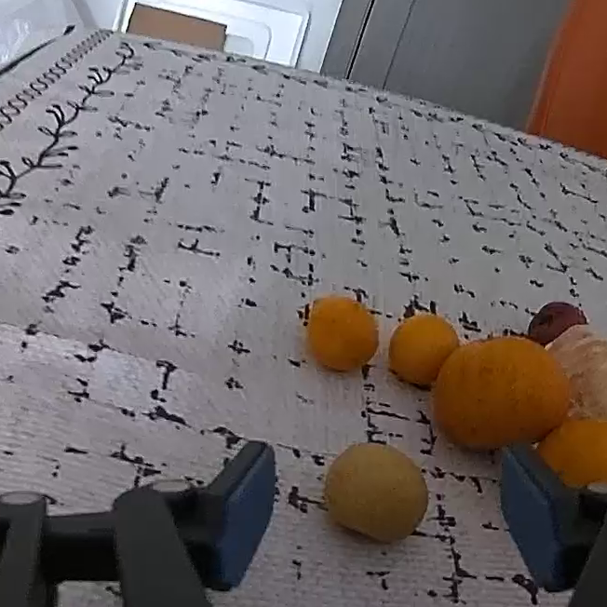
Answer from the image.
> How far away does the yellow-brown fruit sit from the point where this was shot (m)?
~0.174 m.
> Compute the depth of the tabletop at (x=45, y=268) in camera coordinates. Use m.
~0.223 m.
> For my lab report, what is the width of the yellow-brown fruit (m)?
~0.029 m.
